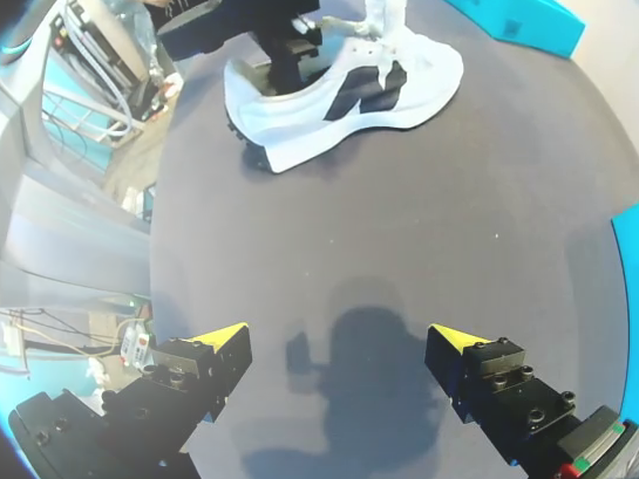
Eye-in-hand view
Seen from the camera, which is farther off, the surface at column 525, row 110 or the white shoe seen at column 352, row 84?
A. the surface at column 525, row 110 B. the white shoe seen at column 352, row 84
A. the surface at column 525, row 110
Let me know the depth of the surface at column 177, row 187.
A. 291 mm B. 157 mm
A. 291 mm
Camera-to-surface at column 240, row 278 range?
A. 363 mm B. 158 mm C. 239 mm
C. 239 mm
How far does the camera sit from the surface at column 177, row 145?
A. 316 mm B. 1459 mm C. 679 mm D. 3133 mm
A. 316 mm
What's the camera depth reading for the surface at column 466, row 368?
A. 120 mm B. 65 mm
B. 65 mm
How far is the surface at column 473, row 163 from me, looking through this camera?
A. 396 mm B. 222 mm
B. 222 mm
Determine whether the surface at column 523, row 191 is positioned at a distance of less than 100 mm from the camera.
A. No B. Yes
A. No
